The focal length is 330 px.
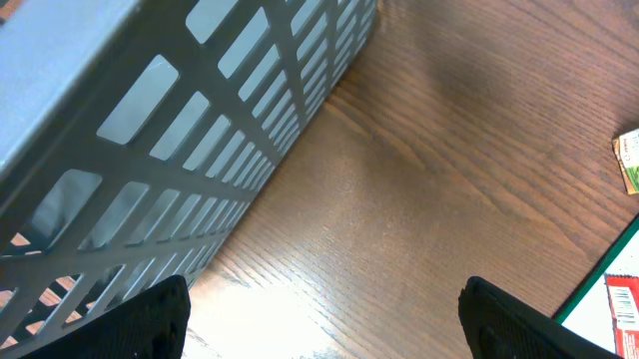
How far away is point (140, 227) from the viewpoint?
0.146 meters

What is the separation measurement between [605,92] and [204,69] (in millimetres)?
373

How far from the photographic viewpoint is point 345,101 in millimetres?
328

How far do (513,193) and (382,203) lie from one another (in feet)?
0.399

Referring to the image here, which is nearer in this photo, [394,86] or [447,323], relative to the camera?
[447,323]

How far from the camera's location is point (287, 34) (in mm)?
160

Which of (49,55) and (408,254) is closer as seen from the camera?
(49,55)

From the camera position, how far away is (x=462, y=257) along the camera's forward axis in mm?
295

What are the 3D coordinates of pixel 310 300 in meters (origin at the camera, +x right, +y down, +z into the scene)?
(-0.011, 0.111, 0.299)

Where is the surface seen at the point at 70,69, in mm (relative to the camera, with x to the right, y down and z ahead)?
(-60, -27, 77)

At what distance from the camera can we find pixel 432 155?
12.29 inches

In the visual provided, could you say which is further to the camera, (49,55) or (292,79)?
(292,79)

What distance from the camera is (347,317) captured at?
29.4 cm

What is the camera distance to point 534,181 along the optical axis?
0.301 m

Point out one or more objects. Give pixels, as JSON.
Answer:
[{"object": "grey mesh basket", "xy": [200, 130]}]

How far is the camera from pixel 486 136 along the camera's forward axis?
0.311m

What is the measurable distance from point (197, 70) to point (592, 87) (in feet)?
1.208
